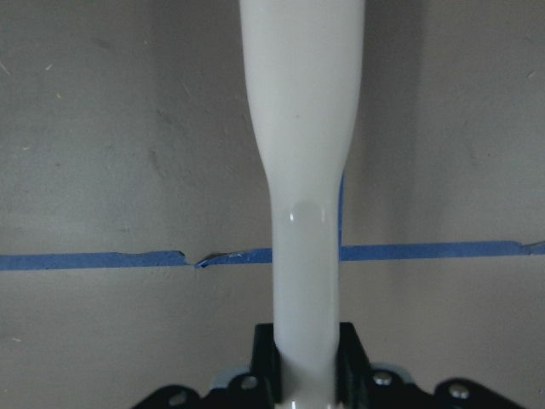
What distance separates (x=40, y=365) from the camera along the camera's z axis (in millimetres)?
257

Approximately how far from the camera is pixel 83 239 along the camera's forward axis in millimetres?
220

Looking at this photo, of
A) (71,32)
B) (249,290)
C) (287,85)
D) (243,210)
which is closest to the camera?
(287,85)

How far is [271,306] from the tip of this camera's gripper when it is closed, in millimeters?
80

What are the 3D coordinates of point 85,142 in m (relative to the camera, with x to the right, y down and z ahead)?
(-0.094, -0.032, 0.198)

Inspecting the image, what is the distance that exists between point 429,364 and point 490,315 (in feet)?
0.165

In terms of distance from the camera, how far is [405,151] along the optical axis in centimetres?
20.0

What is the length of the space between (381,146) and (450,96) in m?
0.040

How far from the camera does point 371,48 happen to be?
7.10 inches

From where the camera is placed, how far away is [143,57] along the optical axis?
7.15 inches

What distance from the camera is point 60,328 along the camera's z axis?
9.64 inches

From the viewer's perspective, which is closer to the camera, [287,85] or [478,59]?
[287,85]

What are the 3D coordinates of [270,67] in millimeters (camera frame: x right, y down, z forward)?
(-1, -46, 131)

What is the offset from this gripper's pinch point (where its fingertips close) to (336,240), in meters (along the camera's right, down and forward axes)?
(0.010, -0.046, -0.022)

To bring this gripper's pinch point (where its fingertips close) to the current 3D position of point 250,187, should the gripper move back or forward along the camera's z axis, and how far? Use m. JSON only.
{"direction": "forward", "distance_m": 0.048}

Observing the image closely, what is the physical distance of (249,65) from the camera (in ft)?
0.455

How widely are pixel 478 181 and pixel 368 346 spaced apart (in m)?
0.122

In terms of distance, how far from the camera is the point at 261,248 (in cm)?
22.3

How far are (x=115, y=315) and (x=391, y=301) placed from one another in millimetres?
168

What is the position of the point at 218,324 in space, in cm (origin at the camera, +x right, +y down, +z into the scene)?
(-3.4, 7.3, 24.4)

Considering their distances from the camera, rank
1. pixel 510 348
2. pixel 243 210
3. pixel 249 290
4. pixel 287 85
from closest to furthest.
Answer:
pixel 287 85 < pixel 243 210 < pixel 249 290 < pixel 510 348

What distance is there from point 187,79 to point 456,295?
0.640 feet

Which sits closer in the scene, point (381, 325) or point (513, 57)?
point (513, 57)

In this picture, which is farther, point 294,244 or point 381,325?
point 381,325

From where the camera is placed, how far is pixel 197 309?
24.0 centimetres

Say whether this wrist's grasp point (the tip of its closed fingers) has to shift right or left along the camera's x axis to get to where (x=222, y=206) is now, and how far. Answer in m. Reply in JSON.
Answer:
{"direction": "left", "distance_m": 0.040}

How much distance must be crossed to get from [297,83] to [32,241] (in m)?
0.179
